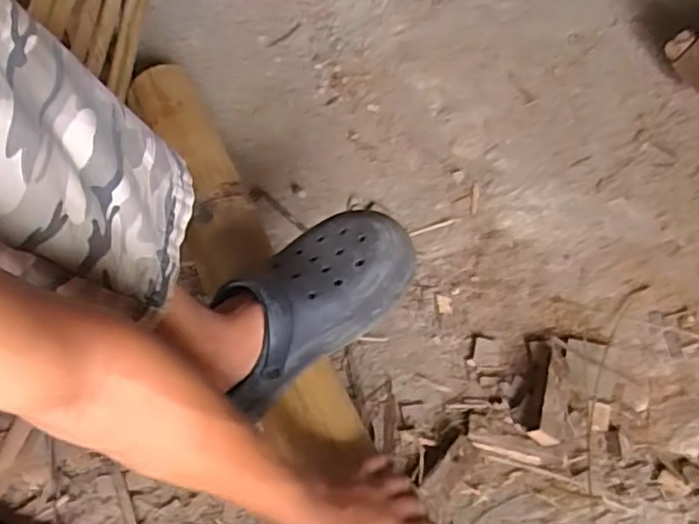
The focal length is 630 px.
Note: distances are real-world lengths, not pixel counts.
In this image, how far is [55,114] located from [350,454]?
0.388m

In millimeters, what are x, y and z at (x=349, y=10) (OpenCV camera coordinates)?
(-6, -419, 1054)

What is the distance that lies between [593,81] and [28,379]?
0.971m

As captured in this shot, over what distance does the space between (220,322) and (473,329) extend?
1.328 ft

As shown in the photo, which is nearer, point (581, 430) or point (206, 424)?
point (206, 424)

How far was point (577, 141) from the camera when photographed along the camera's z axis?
0.963 m

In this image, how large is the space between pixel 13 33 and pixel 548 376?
67.0 cm

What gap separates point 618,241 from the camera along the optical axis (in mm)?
889

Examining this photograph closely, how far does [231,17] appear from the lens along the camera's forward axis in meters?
1.012

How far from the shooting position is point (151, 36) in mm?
986

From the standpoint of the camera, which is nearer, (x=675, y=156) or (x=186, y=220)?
(x=186, y=220)

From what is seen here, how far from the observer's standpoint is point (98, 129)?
1.265 feet

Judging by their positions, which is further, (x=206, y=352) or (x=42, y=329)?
(x=206, y=352)

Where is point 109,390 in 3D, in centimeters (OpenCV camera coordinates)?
(-13.1, 7.0, 32.6)

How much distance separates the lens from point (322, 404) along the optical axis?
2.028ft

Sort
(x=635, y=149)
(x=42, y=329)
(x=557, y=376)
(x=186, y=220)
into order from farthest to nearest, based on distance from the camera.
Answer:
(x=635, y=149)
(x=557, y=376)
(x=186, y=220)
(x=42, y=329)

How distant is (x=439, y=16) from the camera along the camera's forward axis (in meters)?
1.047

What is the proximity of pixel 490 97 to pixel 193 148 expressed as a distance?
0.467 meters

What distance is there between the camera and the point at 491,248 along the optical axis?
0.891 m

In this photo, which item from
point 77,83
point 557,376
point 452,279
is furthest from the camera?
point 452,279

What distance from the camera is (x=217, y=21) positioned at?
1.002 metres

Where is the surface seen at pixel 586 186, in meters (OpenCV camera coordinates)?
(0.315, -0.104, 0.925)

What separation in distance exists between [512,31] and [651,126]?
0.253 metres
